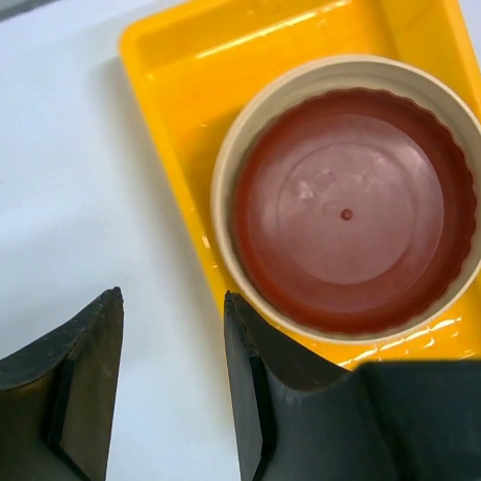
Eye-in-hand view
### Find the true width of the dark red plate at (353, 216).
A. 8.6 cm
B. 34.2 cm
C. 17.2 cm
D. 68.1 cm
C

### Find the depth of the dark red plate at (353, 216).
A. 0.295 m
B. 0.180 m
A

